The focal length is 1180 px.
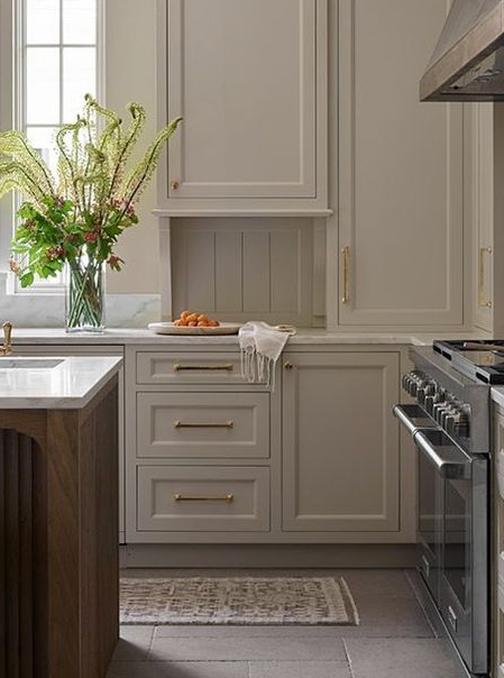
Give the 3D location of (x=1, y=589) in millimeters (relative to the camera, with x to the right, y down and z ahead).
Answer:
(-632, 632, 3005)

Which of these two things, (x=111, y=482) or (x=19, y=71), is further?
(x=19, y=71)

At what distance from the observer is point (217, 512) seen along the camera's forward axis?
14.8 feet

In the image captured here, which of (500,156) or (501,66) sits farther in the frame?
(500,156)

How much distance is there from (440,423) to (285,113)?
1.79 meters

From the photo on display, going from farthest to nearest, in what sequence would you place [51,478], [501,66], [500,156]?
[500,156], [501,66], [51,478]

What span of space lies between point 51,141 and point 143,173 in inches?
24.5

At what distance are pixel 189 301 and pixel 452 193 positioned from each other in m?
1.19

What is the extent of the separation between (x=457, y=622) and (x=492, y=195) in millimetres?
1669

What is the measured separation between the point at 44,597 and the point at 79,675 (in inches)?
10.6

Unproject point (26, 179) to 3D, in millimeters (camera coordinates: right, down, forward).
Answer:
(-888, -629, 4605)

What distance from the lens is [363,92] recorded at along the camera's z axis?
182 inches

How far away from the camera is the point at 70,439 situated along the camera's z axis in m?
2.73

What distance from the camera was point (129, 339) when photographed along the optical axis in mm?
4483

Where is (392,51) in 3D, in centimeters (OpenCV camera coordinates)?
(55, -113, 460)

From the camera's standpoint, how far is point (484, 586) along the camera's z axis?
9.94 feet

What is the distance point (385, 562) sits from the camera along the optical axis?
4.61 m

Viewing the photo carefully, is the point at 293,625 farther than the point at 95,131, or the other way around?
the point at 95,131

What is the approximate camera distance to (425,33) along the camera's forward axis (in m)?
4.59

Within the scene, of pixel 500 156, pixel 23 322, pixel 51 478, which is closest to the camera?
pixel 51 478

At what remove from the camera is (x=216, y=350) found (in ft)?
14.7

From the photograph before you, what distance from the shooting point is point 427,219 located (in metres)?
4.64

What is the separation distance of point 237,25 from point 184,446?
166cm
